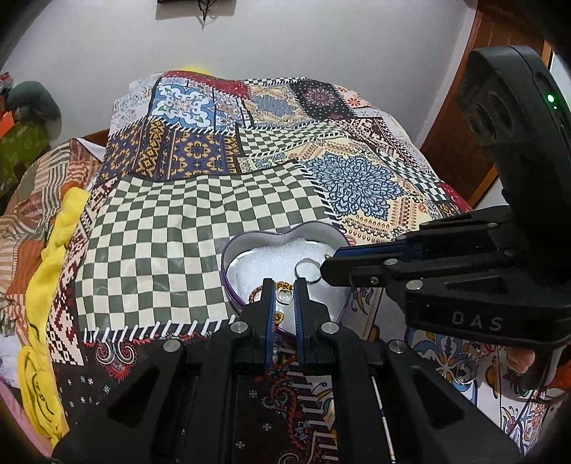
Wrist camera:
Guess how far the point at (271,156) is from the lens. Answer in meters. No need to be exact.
roughly 0.33 m

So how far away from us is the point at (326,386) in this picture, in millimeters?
roughly 120 mm

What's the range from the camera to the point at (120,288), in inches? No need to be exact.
roughly 5 in

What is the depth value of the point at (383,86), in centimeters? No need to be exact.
roughly 129 cm

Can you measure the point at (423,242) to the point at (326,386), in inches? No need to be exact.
roughly 5 in

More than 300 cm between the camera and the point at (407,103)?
no

